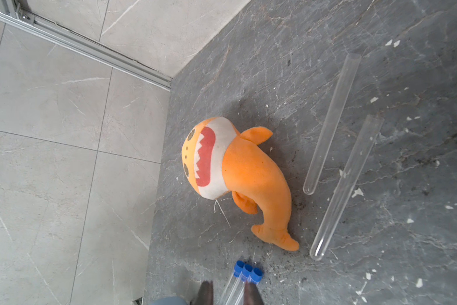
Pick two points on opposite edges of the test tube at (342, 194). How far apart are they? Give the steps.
Physical size ≈ 15.1 cm
Edges: (315, 259), (375, 117)
Apparent size = √((375 − 315)² + (259 − 117)²) = 154 px
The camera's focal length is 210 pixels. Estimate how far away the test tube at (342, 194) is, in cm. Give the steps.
Depth = focal length × physical size / apparent size = 210 × 15.1 / 154 = 20.6 cm
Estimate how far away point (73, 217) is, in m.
0.61
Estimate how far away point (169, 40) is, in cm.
60.1
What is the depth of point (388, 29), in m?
0.21
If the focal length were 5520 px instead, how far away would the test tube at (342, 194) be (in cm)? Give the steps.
Depth = focal length × physical size / apparent size = 5520 × 15.1 / 154 = 541.2 cm
